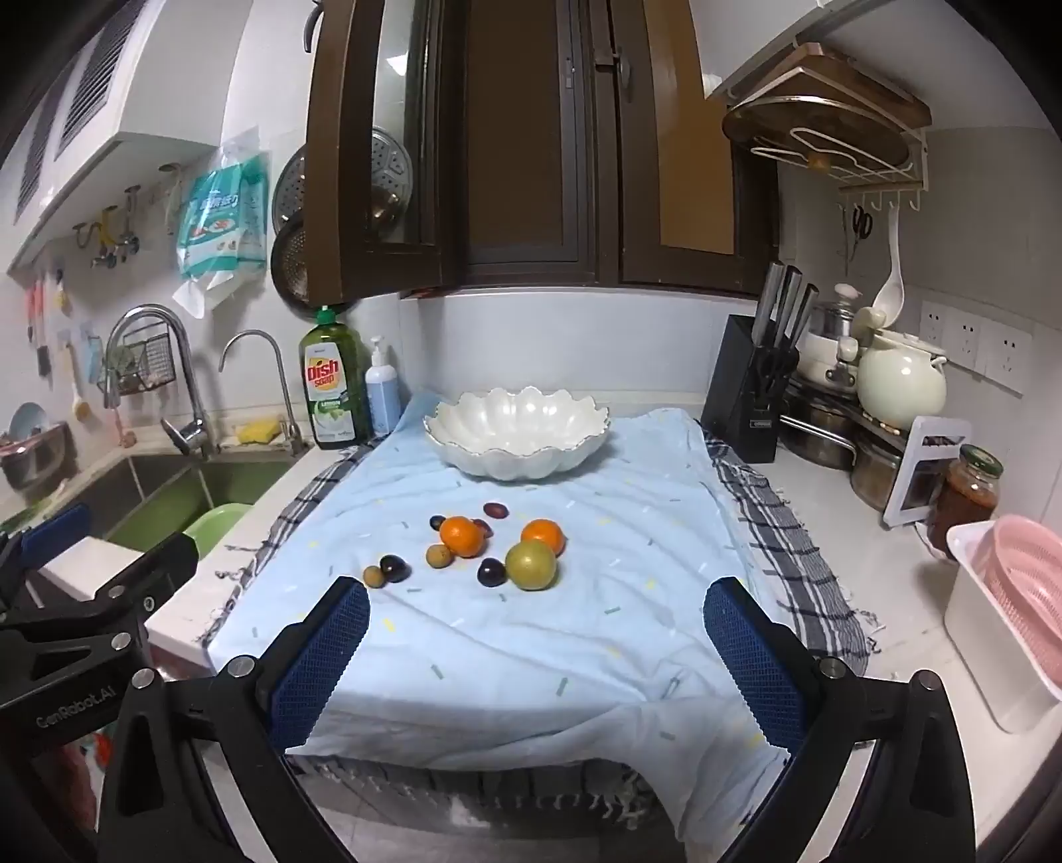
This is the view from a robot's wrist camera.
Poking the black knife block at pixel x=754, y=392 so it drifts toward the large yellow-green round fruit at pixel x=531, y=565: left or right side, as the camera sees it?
right
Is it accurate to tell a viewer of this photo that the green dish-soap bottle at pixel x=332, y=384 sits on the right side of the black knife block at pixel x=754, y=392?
no
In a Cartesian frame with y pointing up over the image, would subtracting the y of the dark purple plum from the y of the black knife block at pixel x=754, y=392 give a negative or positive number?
positive
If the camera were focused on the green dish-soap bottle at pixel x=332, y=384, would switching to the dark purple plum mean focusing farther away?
no
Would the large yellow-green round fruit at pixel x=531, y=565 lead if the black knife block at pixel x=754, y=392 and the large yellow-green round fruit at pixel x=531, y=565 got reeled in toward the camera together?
yes
